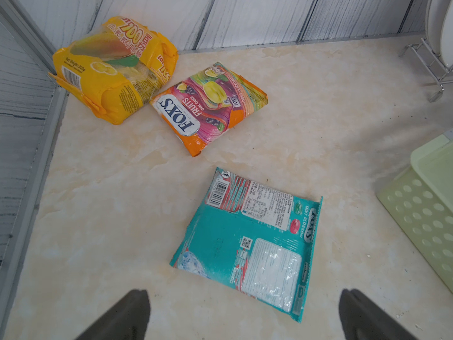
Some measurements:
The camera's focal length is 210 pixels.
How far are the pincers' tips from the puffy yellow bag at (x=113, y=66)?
~14.3 inches.
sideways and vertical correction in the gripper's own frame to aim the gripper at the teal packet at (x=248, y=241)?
Right 0.5 inches, then down 3.6 inches.
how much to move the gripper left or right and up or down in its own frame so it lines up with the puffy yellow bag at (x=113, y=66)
Left 7.6 inches, then up 3.3 inches.
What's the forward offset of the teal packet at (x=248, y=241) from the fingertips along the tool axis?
~5.2 inches.
